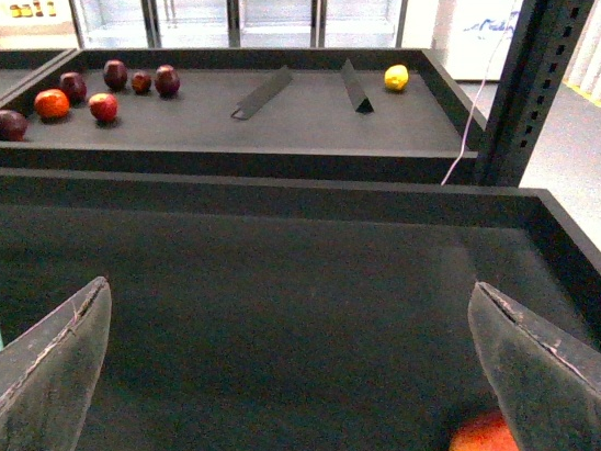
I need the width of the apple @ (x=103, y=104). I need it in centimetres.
6.6

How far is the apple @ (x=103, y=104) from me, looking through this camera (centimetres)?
107.5

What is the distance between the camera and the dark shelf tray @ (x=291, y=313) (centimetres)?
60.3

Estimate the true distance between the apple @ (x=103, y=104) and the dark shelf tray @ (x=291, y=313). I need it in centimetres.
74.3

